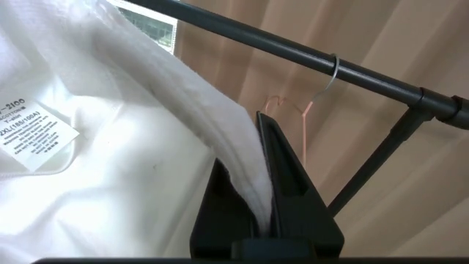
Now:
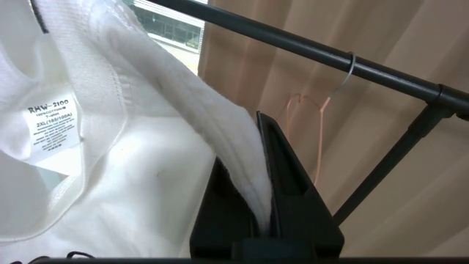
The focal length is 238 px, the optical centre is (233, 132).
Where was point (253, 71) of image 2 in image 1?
[230, 72]
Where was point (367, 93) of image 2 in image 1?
[345, 94]
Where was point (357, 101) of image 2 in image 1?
[335, 102]
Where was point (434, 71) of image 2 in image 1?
[408, 72]
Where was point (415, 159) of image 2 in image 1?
[390, 158]
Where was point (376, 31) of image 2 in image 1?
[353, 32]
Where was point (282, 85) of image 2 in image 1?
[260, 87]
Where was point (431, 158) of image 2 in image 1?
[405, 156]
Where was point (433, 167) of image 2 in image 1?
[406, 165]
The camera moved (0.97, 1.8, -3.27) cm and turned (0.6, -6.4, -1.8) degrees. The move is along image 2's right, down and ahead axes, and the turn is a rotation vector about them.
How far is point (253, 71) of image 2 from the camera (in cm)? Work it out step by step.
In image 1: (230, 72)
Lens distortion: small
Without the rotation = (230, 72) rotated by (-0.6, 6.4, 1.8) degrees = (258, 75)
Parallax in x = 258 - 253 = 5 px, too small to triangulate
Depth ≈ 62.1 cm
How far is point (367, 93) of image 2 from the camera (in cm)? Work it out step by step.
In image 1: (345, 94)
Lens distortion: small
Without the rotation = (345, 94) rotated by (-0.6, 6.4, 1.8) degrees = (380, 98)
Parallax in x = 380 - 367 = 13 px
Pixels from centre = 380 - 233 = 147 px
Depth = (focal length * move right - pixels from centre * move ahead) / parallax = (238 * 0.97 - 147 * (-3.27)) / 13 = (230.86 - (-480.69)) / 13 = 711.55 / 13 = 54.7 cm
